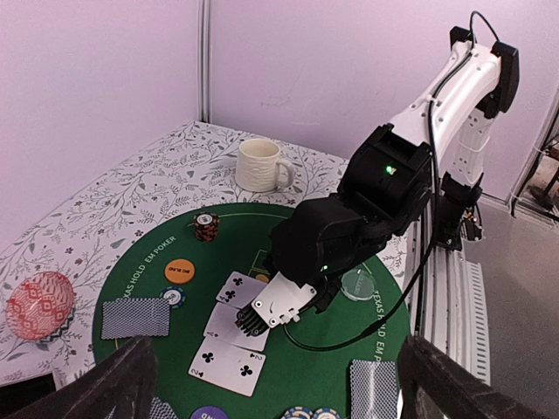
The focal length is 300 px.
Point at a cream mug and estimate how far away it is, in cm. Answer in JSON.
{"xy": [258, 161], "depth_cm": 59.6}
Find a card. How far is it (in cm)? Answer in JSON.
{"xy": [222, 364], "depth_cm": 33.6}
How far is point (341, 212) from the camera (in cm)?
25.0
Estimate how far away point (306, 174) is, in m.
0.722
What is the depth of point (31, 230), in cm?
47.4
